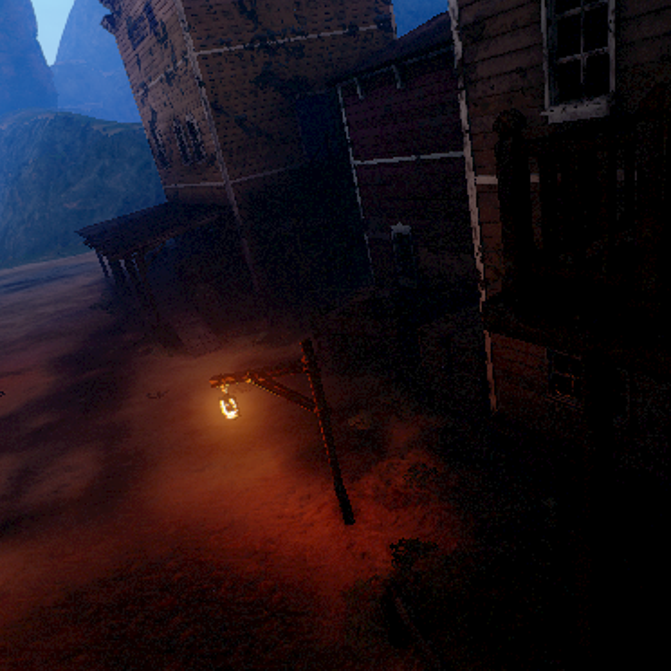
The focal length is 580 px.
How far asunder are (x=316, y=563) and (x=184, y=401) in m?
8.67

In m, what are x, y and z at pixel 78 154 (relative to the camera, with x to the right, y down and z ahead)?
(-27.43, -19.02, 65.38)

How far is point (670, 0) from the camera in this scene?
5593 mm

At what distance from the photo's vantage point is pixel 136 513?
11404mm

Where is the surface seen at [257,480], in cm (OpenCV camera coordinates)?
(-160, 300, 1161)

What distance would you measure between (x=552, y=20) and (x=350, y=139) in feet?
34.3

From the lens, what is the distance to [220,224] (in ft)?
77.6

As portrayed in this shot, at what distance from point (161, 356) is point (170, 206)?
1026 centimetres

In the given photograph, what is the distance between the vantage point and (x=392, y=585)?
6.88 meters

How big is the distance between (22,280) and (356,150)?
39.0 metres

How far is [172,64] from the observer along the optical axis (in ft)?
72.6

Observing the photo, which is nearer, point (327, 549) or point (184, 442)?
point (327, 549)

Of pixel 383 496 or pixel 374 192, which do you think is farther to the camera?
pixel 374 192

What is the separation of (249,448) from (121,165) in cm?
5621

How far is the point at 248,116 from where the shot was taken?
21.3 metres

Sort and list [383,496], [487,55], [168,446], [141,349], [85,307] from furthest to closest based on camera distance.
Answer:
[85,307] → [141,349] → [168,446] → [383,496] → [487,55]

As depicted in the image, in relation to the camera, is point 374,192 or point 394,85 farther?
point 374,192

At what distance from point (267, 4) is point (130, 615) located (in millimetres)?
19700

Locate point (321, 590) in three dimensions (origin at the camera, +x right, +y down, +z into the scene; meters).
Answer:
(-0.20, 3.83, 8.27)

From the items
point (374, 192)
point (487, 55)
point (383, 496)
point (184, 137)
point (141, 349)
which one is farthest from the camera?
point (184, 137)

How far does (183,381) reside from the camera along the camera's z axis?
18.0 m

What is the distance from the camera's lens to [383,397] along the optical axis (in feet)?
44.9

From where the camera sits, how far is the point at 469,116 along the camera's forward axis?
8.31 metres
